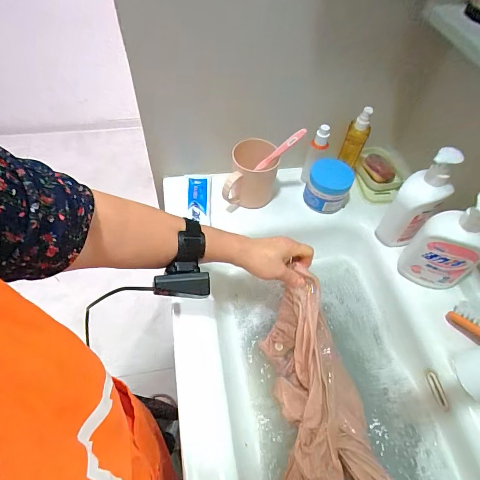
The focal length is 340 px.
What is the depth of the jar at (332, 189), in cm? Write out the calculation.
Endpoints: (336, 158), (319, 213)
True size ≈ 10.8 cm
Apparent size = √((336 - 319)² + (213 - 158)²) = 58 px
Depth = focal length · true size / apparent size = 340 · 10.8 / 58 = 63.3 cm
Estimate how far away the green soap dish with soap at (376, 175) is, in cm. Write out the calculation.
Endpoints: (379, 148), (379, 203)
True size ≈ 11.3 cm
Apparent size = 203 - 148 = 55 px
Depth = focal length · true size / apparent size = 340 · 11.3 / 55 = 69.9 cm
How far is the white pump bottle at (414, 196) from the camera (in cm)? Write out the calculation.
Endpoints: (461, 151), (380, 242)
True size ≈ 19.8 cm
Apparent size = √((461 - 380)² + (242 - 151)²) = 122 px
Depth = focal length · true size / apparent size = 340 · 19.8 / 122 = 55.2 cm
